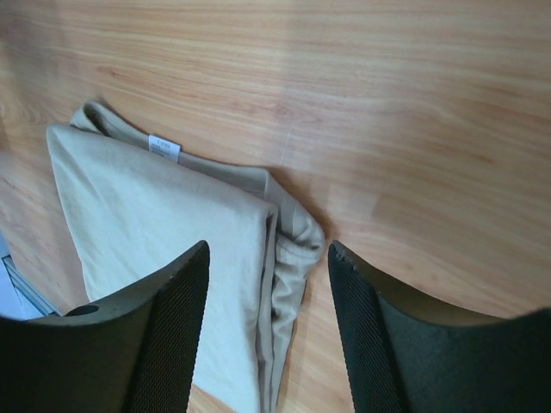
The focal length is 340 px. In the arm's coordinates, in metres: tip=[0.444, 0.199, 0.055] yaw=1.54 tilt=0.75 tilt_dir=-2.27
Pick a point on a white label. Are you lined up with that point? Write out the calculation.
White label: at (164, 148)
Going straight down, the gripper lands at: (305, 223)
Offset right in the image ≈ -0.116 m
Offset up in the image ≈ 0.020 m
Image right, in the arm's axes = (cos(yaw), sin(yaw)) = (cos(1.54), sin(1.54)) = (0.031, 1.000)
Image up, in the arm's axes = (-sin(yaw), cos(yaw)) = (-1.000, 0.031)
Move = offset right · image right + offset up · image up = -0.116 · (0.031, 1.000) + 0.020 · (-1.000, 0.031) = (-0.024, -0.115) m
New position = tip + move = (0.444, 0.199) + (-0.024, -0.115) = (0.420, 0.084) m
Distance to move = √((-0.024)² + (-0.115)²) = 0.117 m
Lined up (within 0.02 m)? 0.117 ≥ 0.02, so no
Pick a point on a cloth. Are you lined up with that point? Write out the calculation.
Cloth: at (139, 206)
Going straight down, the gripper lands at: (305, 223)
Offset right in the image ≈ -0.122 m
Offset up in the image ≈ -0.017 m, ignoring height (the point only appears above the landing spot because of the viewpoint)
Image right, in the arm's axes = (cos(yaw), sin(yaw)) = (cos(1.54), sin(1.54)) = (0.031, 1.000)
Image up, in the arm's axes = (-sin(yaw), cos(yaw)) = (-1.000, 0.031)
Move = offset right · image right + offset up · image up = -0.122 · (0.031, 1.000) + (-0.017) · (-1.000, 0.031) = (0.013, -0.123) m
New position = tip + move = (0.444, 0.199) + (0.013, -0.123) = (0.457, 0.076) m
Distance to move = √(0.013² + (-0.123)²) = 0.124 m
Lined up (within 0.02 m)? 0.124 ≥ 0.02, so no
